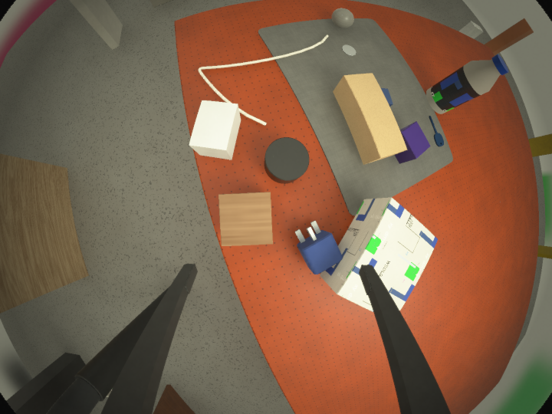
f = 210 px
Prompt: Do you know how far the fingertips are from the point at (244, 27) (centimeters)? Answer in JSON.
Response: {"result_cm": 36.6}

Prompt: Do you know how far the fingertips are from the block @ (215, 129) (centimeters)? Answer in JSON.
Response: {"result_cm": 16.4}

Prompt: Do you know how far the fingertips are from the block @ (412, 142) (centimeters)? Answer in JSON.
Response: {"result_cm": 24.7}

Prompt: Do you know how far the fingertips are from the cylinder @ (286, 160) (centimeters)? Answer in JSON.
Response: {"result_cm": 14.2}

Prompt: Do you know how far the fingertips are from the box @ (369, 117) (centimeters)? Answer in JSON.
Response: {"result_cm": 20.9}

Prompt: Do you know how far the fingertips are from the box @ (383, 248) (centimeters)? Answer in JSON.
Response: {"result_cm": 14.3}

